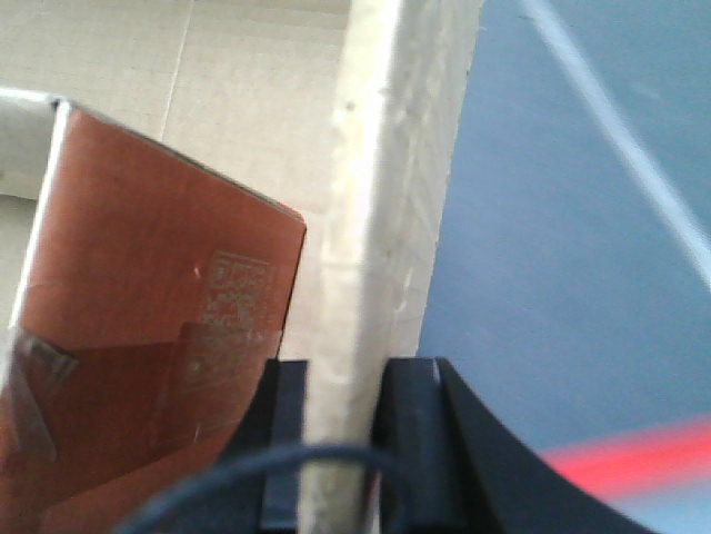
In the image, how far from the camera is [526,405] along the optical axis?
53.6 centimetres

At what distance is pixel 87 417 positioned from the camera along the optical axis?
146 mm

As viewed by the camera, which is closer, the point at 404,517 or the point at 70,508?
the point at 404,517

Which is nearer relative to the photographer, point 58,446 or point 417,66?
point 417,66

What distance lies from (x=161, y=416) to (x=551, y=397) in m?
0.45

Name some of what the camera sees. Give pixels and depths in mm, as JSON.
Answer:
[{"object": "red carton", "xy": [157, 279], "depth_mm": 163}]

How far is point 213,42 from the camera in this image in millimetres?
307

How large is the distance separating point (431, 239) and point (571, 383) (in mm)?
429

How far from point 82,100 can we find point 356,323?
0.30 metres

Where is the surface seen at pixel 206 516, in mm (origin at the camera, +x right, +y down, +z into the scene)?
(-20, 35, 73)

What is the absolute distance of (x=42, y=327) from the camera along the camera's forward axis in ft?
0.42

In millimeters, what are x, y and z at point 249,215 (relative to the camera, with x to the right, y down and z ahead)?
(-42, -14, 216)

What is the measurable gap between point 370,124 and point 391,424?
0.05 metres

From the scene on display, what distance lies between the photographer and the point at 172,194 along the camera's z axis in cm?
16.5

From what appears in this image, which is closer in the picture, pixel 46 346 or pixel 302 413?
pixel 302 413

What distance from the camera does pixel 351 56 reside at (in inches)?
3.52

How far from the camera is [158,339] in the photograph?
0.559 feet

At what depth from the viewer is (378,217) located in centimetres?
9.1
